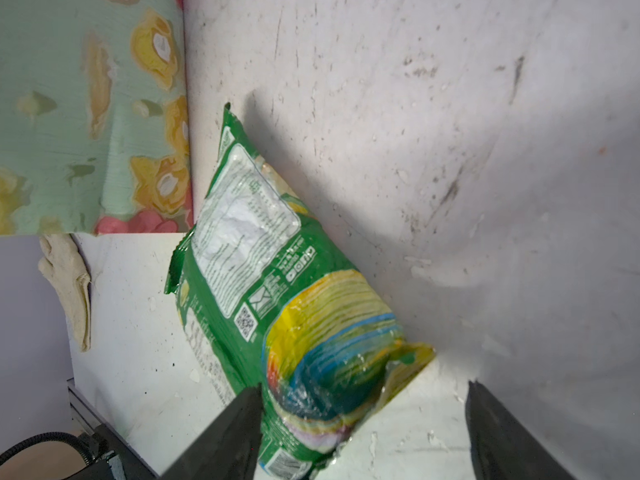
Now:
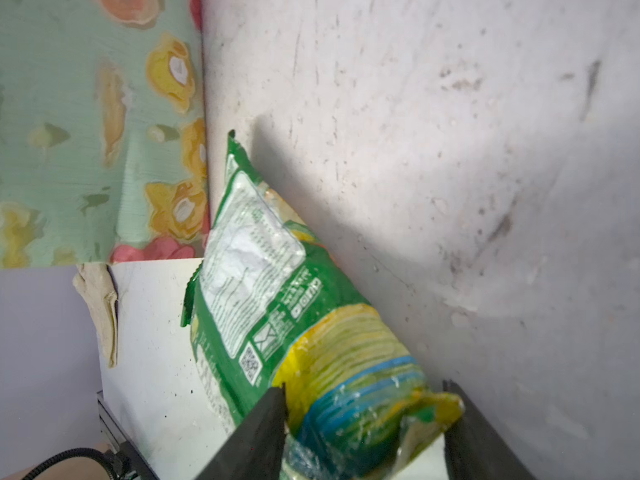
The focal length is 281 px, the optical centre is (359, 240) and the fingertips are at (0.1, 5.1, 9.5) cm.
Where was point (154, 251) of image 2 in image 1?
[139, 223]
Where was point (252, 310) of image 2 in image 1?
[247, 274]
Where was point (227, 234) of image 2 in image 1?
[223, 203]
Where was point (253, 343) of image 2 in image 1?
[248, 303]
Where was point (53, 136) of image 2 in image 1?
[41, 105]
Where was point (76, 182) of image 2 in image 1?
[63, 152]
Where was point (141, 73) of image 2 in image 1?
[126, 48]
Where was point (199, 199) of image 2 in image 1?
[182, 175]
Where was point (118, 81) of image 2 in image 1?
[104, 54]
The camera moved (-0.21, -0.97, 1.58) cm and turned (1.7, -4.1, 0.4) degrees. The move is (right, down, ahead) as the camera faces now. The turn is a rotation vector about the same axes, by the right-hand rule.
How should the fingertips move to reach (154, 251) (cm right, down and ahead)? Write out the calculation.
In image 1: (139, 223)
Lens distortion: small, but non-square pixels can throw off triangulation
Estimated depth ≈ 15.5 cm
Right of the camera = (x - centre x) × depth / focal length = (154 - 359) × 15.5 / 281 = -11.3 cm
Down from the camera = (y - centre y) × depth / focal length = (251 - 240) × 15.5 / 281 = 0.6 cm
From the fingertips = (right, down, depth) - fingertips = (-11.3, 0.6, 15.5) - (0.1, 5.1, 9.5) = (-11.4, -4.5, 6.0) cm
Is that point where the fingertips would close? no
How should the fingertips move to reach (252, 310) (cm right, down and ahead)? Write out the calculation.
In image 1: (247, 274)
Lens distortion: small, but non-square pixels can throw off triangulation
Estimated depth ≈ 10.4 cm
Right of the camera ≈ -3.9 cm
Down from the camera ≈ 2.4 cm
From the fingertips = (right, down, depth) - fingertips = (-3.9, 2.4, 10.4) - (0.1, 5.1, 9.5) = (-4.0, -2.7, 0.9) cm
Is that point where the fingertips would close? no
